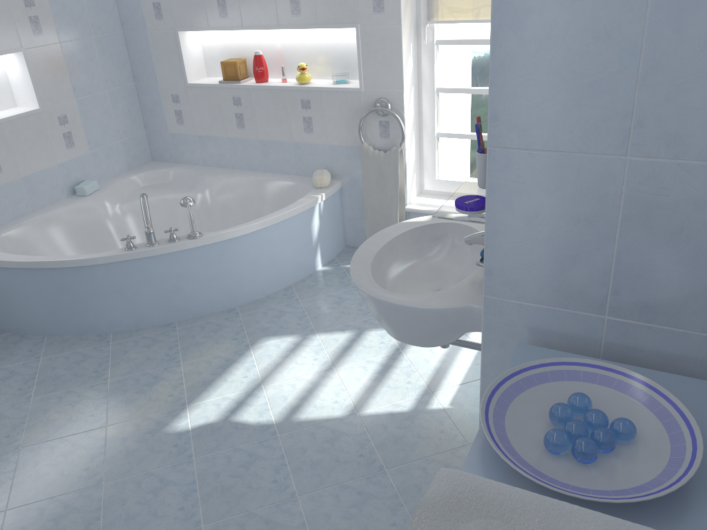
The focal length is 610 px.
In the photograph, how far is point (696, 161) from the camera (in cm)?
104

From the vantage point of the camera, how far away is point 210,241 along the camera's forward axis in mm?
3144

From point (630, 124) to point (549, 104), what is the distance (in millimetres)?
141

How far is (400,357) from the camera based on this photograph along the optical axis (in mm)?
2847

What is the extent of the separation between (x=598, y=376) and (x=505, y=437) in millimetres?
247

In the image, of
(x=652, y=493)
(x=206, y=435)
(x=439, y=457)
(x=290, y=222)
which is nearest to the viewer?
(x=652, y=493)

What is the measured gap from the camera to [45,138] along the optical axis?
11.9 feet

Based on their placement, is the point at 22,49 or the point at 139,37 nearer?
the point at 22,49

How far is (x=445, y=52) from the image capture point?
10.9ft

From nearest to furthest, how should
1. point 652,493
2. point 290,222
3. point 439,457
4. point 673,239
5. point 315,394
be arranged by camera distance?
point 652,493
point 673,239
point 439,457
point 315,394
point 290,222

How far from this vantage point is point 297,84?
365 centimetres

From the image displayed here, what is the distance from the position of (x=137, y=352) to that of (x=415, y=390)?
1406 mm

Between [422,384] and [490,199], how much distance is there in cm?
157

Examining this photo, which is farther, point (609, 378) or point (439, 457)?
point (439, 457)

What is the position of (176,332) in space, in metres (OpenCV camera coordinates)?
(-0.92, 0.35, 3.18)

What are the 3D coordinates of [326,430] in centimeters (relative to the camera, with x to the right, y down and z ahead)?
(-11, 66, 244)

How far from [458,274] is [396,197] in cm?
158

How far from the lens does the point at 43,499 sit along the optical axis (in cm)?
223

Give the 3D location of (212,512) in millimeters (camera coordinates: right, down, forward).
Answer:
(-487, 857, 2120)

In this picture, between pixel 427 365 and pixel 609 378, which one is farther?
pixel 427 365

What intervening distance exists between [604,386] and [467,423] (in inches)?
53.7

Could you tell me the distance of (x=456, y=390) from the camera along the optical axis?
2.60 metres

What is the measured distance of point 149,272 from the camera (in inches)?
122
